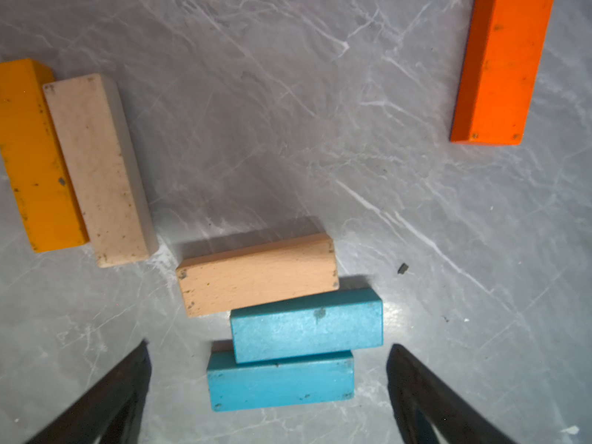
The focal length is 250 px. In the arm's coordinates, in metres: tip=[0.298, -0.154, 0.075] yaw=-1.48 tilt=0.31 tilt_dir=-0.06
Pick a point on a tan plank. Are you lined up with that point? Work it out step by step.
Tan plank: pixel (282, 270)
Spot straight below the gripper: (267, 297)
Gap right in the image ~ 0.008 m
Gap up in the image ~ 0.014 m
Image right, in the arm's axes = (cos(yaw), sin(yaw)) = (cos(-1.48), sin(-1.48)) = (0.091, -0.996)
Image up, in the arm's axes = (-sin(yaw), cos(yaw)) = (0.996, 0.091)
Move = gap right * image right + gap up * image up = 0.008 * (0.091, -0.996) + 0.014 * (0.996, 0.091) = (0.015, -0.007) m
Goal = tip + move = (0.298, -0.154) + (0.015, -0.007) = (0.313, -0.161) m
Distance to move = sqrt(0.015**2 + (-0.007)**2) = 0.017 m
Lined up (within 0.02 m)? 0.017 < 0.02, so yes
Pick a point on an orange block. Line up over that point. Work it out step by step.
Orange block: pixel (509, 25)
Spot straight below the gripper: (267, 297)
Gap right in the image ~ 0.117 m
Gap up in the image ~ 0.131 m
Image right, in the arm's axes = (cos(yaw), sin(yaw)) = (cos(-1.48), sin(-1.48)) = (0.091, -0.996)
Image up, in the arm's axes = (-sin(yaw), cos(yaw)) = (0.996, 0.091)
Move = gap right * image right + gap up * image up = 0.117 * (0.091, -0.996) + 0.131 * (0.996, 0.091) = (0.141, -0.105) m
Goal = tip + move = (0.298, -0.154) + (0.141, -0.105) = (0.439, -0.259) m
Distance to move = sqrt(0.141**2 + (-0.105)**2) = 0.176 m
Lined up to begin with (within 0.02 m)? 0.176 >= 0.02, so no
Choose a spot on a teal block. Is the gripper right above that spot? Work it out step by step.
Teal block: pixel (334, 321)
Spot straight below the gripper: (267, 297)
Gap right in the image ~ 0.040 m
Gap up in the image ~ -0.016 m
Image right, in the arm's axes = (cos(yaw), sin(yaw)) = (cos(-1.48), sin(-1.48)) = (0.091, -0.996)
Image up, in the arm's axes = (-sin(yaw), cos(yaw)) = (0.996, 0.091)
Move = gap right * image right + gap up * image up = 0.040 * (0.091, -0.996) + (-0.016) * (0.996, 0.091) = (-0.012, -0.041) m
Goal = tip + move = (0.298, -0.154) + (-0.012, -0.041) = (0.286, -0.195) m
Distance to move = sqrt((-0.012)**2 + (-0.041)**2) = 0.043 m
Lined up (within 0.02 m)? 0.043 >= 0.02, so no
